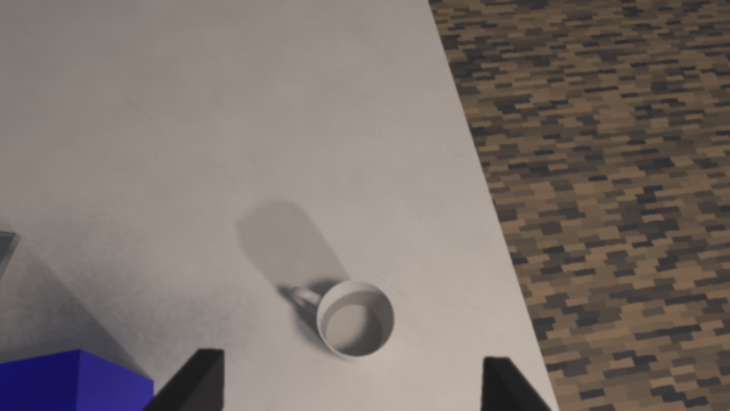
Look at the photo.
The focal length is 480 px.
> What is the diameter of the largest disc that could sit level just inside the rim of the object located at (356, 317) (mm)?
approx. 69 mm
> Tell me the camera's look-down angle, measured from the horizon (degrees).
approx. 62°
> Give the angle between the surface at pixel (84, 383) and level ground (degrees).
approx. 90°
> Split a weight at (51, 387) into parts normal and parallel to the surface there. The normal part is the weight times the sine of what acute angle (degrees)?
approx. 90°
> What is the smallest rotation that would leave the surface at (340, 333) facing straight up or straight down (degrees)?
approx. 0°
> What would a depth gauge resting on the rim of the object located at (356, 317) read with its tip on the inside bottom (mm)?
approx. 58 mm
